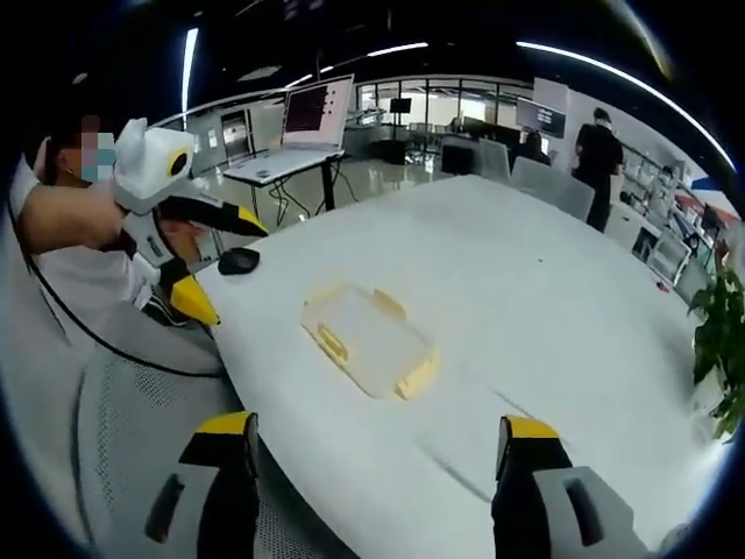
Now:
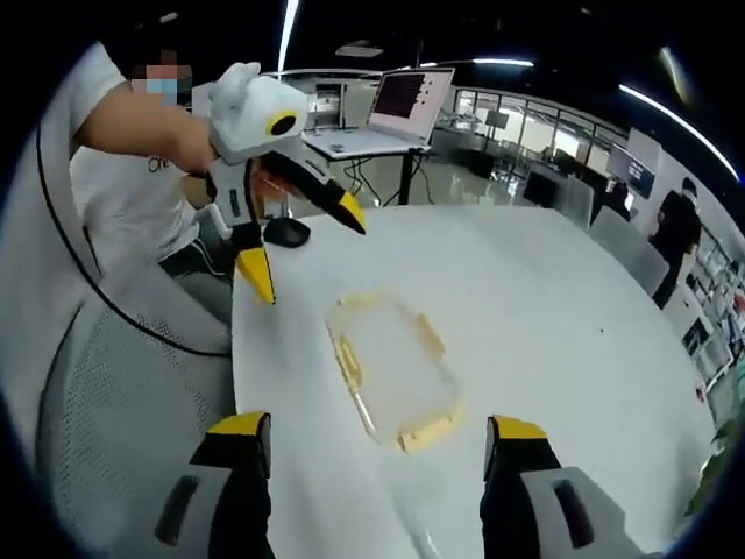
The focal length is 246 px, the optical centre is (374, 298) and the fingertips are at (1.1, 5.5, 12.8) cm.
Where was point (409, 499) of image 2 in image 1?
[423, 434]
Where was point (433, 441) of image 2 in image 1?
[424, 382]
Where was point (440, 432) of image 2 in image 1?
[427, 373]
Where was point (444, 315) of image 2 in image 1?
[397, 286]
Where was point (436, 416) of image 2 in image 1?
[418, 363]
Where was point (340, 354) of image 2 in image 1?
[322, 341]
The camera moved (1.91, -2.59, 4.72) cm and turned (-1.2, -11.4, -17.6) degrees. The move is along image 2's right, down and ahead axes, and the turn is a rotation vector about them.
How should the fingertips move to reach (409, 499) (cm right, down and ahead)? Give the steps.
Same point in image 1: (423, 434)
Lens distortion: too large to triangulate
Depth ≈ 16.1 cm
Right of the camera ≈ 3.1 cm
Down from the camera ≈ 17.7 cm
From the fingertips = (right, down, depth) - fingertips = (3.1, 17.7, 16.1) - (1.1, 5.5, 12.8) = (2.0, 12.2, 3.3) cm
Would the fingertips close on that exact spot? no
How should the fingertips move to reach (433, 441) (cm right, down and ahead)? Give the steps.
Same point in image 1: (424, 382)
Lens distortion: too large to triangulate
Depth ≈ 20.3 cm
Right of the camera ≈ 5.7 cm
Down from the camera ≈ 13.9 cm
From the fingertips = (right, down, depth) - fingertips = (5.7, 13.9, 20.3) - (1.1, 5.5, 12.8) = (4.6, 8.4, 7.5) cm
Would the fingertips close on that exact spot? no
